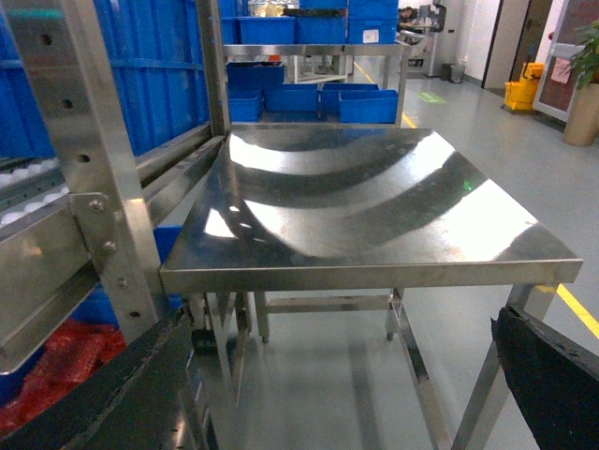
Operator: Is point (17,427) less than 0.5 m out from the lens? Reply YES or NO.
Robot: NO
Operator: hey which is further back, point (584,361) or point (284,209)
Robot: point (284,209)
Operator: Could you check which is nearer to the camera, point (96,235) or the steel table seen at (365,202)?
Robot: point (96,235)
Operator: Point (230,274) is how far from the camera? Use m.
Robot: 0.475 m
Operator: How much distance separates the camera from point (346,386)? Use m.
Robot: 1.242 m
Operator: Less than 0.6 m from the camera: is that where point (43,252) is? Reply YES or NO.
Robot: YES
